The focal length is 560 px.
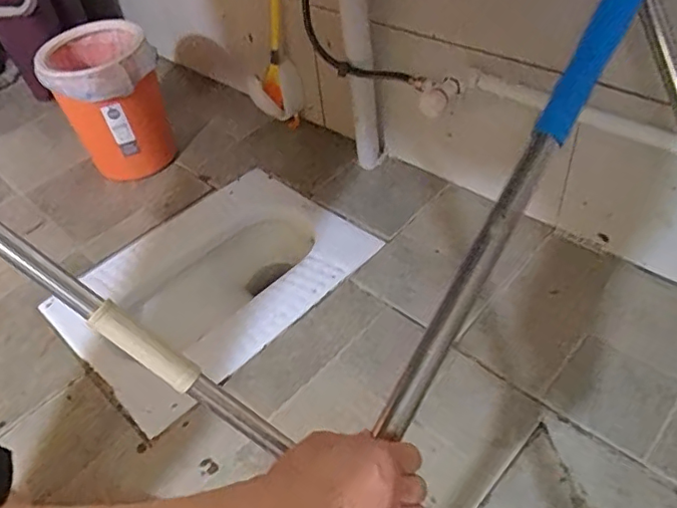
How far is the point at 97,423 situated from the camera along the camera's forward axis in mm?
864

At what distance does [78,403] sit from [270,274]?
1.466ft

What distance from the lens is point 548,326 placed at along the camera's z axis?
89.4cm

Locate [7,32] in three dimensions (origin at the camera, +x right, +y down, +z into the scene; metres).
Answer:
(-0.846, -0.565, 1.435)

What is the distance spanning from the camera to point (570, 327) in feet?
2.894

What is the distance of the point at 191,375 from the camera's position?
42.8 centimetres

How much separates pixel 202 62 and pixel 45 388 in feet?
3.155

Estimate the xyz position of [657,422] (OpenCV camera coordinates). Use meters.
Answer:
(0.432, 0.228, 0.764)

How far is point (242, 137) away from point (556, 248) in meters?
0.781

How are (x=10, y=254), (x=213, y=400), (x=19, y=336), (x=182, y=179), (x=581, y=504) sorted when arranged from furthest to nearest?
(x=182, y=179) → (x=19, y=336) → (x=581, y=504) → (x=213, y=400) → (x=10, y=254)

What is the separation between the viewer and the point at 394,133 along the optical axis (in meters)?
1.173

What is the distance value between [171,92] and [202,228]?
593mm

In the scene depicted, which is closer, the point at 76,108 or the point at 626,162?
the point at 626,162

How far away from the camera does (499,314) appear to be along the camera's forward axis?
0.925 meters

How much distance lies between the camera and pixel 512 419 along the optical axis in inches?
31.18

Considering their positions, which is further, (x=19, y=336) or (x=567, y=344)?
(x=19, y=336)

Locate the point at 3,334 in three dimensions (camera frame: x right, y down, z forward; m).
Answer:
(-0.601, 0.145, 1.009)

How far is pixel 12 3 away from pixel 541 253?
1.359 m

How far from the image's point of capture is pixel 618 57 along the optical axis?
692 millimetres

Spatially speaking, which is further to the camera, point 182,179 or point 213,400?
point 182,179

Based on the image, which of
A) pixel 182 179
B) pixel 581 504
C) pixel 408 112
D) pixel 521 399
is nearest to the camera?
pixel 581 504

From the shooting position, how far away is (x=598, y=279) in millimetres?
954

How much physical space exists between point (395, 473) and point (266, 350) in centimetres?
56.4
